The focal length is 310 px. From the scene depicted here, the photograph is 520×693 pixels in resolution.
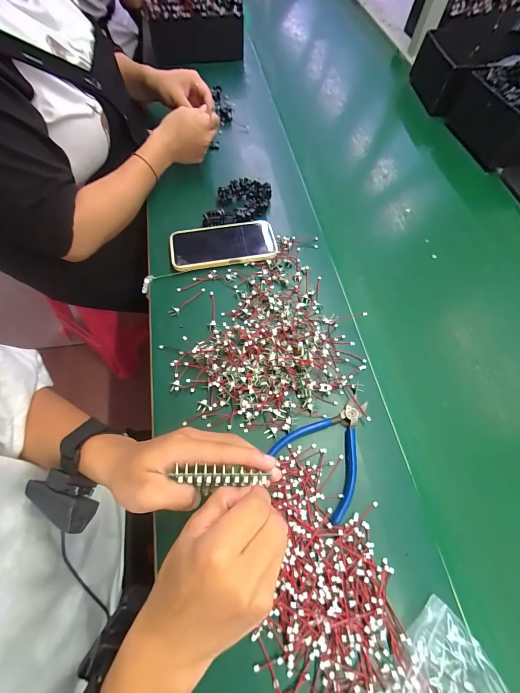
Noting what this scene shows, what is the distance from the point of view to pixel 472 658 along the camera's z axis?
28.5 cm

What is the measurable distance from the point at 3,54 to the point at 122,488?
0.559 m

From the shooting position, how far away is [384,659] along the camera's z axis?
290 millimetres

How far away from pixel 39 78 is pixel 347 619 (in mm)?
751

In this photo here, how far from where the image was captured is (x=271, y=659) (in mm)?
283

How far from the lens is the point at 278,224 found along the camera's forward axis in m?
0.579

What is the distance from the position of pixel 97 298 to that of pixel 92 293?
2.6 cm

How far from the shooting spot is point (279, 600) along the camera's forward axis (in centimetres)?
30.1

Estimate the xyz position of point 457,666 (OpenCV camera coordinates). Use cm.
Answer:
(17.9, 29.2, 29.4)

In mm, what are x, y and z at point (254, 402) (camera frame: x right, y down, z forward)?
(-8, 70, 392)

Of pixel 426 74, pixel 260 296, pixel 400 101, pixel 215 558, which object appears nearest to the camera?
pixel 215 558

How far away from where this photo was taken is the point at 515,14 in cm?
90.1

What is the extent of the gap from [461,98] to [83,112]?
0.768 m

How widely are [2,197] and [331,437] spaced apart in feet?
1.906

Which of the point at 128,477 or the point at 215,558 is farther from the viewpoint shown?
the point at 128,477

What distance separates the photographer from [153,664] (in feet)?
0.612

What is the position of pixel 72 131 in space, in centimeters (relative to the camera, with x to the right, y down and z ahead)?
(-29.3, -33.3, 47.0)

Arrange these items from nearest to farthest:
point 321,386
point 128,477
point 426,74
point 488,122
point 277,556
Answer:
1. point 277,556
2. point 128,477
3. point 321,386
4. point 488,122
5. point 426,74

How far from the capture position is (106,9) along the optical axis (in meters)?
0.990

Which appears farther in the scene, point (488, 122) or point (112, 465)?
point (488, 122)

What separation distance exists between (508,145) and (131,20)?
4.198ft

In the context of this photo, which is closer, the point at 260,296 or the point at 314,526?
the point at 314,526

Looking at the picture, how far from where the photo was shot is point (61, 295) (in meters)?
0.699
